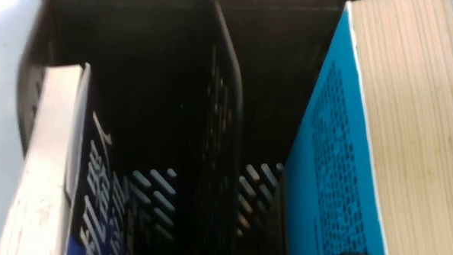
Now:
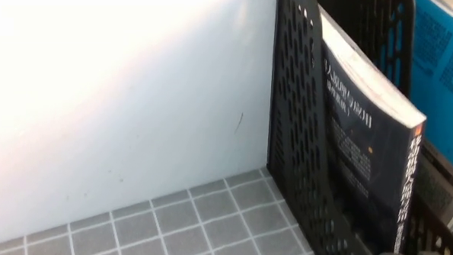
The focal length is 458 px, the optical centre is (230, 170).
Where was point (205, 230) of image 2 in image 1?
out of view
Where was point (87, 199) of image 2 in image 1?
out of view
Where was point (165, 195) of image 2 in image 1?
out of view
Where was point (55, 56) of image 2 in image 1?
out of view
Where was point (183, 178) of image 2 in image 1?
out of view
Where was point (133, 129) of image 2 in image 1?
out of view
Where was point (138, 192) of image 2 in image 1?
out of view
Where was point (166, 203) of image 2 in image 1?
out of view
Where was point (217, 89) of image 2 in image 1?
out of view
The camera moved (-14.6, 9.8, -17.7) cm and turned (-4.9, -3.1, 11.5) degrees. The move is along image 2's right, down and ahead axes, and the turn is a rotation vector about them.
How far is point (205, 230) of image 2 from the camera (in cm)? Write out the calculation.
In image 1: out of view, so can't triangulate
Estimated depth ≈ 57.3 cm
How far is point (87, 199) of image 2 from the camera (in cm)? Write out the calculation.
In image 1: out of view, so can't triangulate
Estimated depth ≈ 56.5 cm
